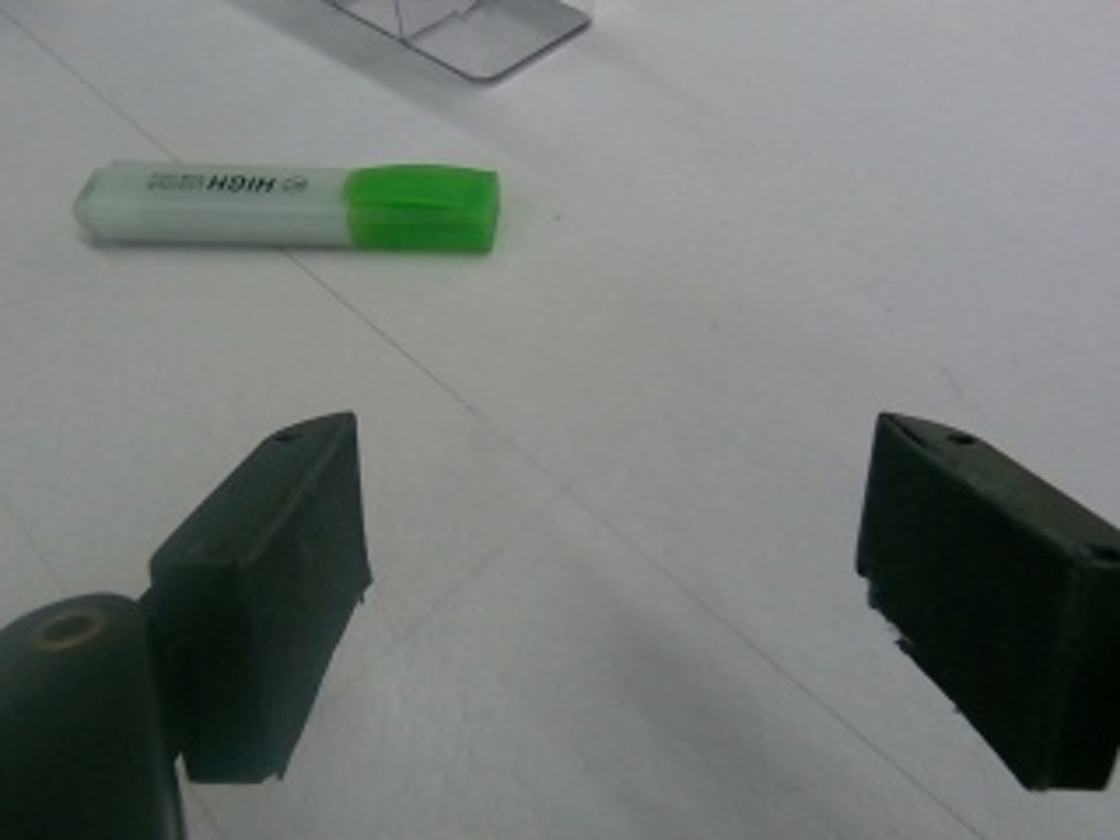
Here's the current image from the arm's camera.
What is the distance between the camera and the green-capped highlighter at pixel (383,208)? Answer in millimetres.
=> 206 millimetres.
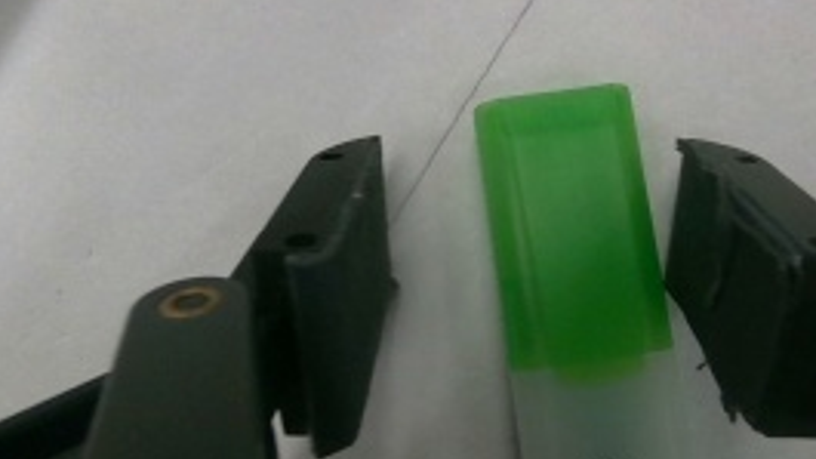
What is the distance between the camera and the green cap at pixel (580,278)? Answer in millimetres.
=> 93 millimetres.
